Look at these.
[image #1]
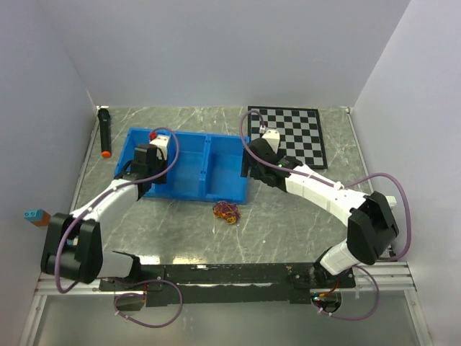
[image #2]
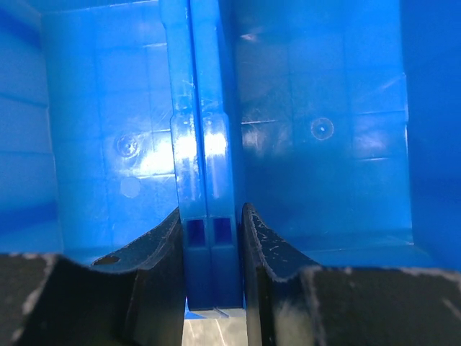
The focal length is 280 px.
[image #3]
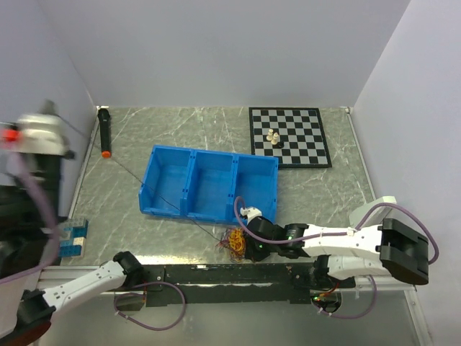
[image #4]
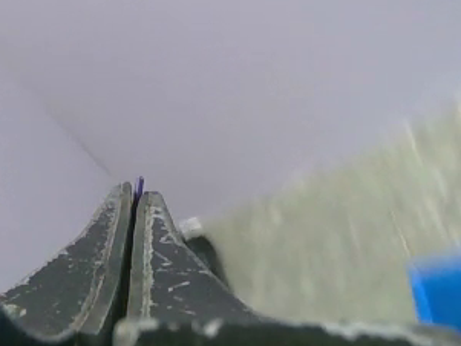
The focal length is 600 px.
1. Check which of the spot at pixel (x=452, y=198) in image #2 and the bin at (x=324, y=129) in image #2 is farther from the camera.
the bin at (x=324, y=129) in image #2
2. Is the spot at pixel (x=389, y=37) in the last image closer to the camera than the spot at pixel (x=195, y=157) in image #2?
no
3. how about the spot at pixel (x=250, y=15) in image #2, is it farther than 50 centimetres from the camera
no
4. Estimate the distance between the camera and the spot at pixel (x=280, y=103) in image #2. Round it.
21 centimetres
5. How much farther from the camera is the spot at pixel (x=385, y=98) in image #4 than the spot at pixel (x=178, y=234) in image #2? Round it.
70 centimetres
